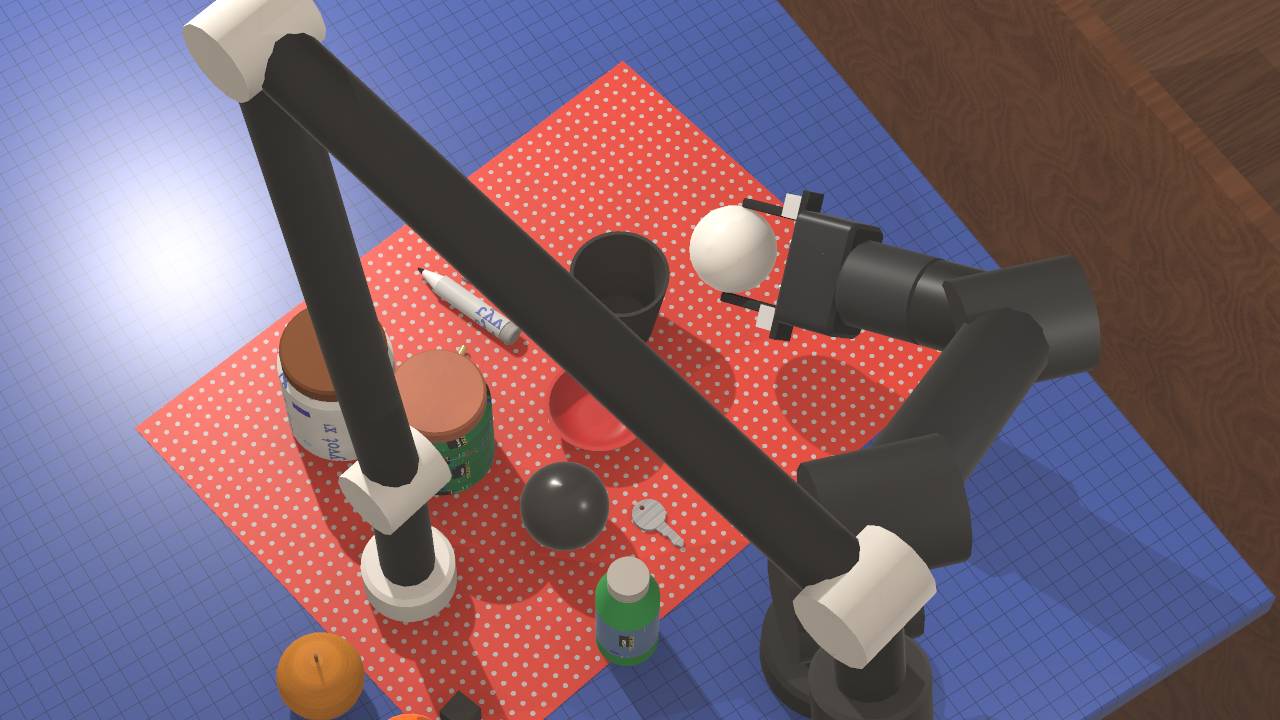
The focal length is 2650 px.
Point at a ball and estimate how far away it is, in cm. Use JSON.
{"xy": [733, 249], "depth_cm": 196.6}
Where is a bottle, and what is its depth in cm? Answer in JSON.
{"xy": [627, 612], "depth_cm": 187.4}
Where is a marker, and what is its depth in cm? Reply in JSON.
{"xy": [472, 307], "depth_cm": 207.4}
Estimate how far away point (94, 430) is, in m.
2.036
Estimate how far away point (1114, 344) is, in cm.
226.6
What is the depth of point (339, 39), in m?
2.218
